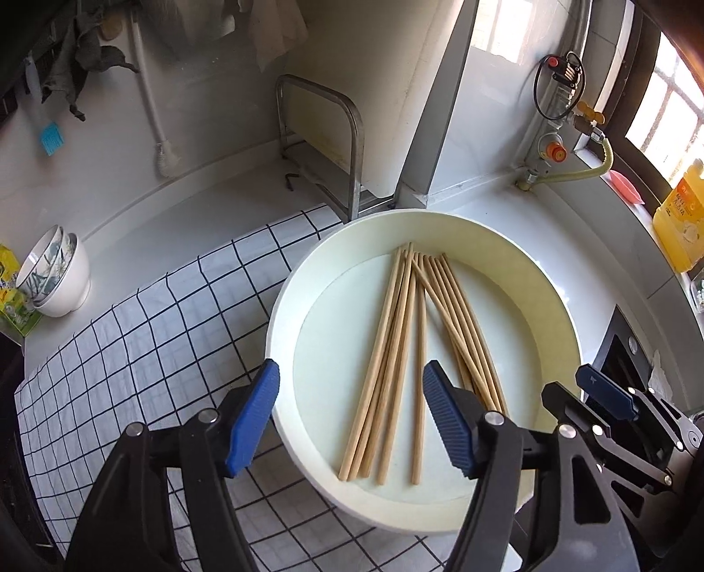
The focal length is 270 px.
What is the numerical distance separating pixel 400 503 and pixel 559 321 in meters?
0.23

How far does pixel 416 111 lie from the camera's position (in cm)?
19.8

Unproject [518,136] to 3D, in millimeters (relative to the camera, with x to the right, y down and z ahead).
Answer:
(291, -276, 343)

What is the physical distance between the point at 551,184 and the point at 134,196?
75.9 centimetres

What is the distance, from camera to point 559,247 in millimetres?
369

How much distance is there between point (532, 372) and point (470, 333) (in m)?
0.09

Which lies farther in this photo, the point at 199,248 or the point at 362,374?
the point at 199,248

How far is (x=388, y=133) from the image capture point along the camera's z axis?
22.1 cm

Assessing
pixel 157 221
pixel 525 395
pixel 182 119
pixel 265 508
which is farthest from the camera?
pixel 157 221

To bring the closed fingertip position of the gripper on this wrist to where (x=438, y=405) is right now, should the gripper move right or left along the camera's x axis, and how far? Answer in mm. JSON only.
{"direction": "right", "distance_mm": 34}

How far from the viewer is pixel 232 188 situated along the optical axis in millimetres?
386

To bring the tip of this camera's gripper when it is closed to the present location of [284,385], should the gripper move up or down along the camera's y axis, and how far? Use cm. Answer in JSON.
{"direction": "down", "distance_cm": 3.3}

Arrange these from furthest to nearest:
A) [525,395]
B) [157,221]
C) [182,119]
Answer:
[157,221]
[182,119]
[525,395]

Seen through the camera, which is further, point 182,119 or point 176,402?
point 182,119

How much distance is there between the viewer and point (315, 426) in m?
0.20

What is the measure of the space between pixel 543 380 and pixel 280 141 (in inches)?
20.50

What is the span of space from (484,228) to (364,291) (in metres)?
0.15

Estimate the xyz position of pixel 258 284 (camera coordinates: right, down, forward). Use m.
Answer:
(-0.106, -0.012, 0.296)

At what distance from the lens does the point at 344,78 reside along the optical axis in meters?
0.22

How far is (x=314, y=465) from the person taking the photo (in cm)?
15.8

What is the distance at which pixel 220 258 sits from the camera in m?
0.28

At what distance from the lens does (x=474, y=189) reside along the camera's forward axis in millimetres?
369

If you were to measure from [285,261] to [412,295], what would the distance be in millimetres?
149

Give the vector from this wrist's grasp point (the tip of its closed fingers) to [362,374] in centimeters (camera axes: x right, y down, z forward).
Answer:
(1.0, 3.6, 10.0)

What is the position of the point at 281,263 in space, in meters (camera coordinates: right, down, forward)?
(-0.081, -0.036, 0.306)

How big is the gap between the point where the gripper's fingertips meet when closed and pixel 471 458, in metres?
0.08

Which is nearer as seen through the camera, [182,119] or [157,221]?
[182,119]
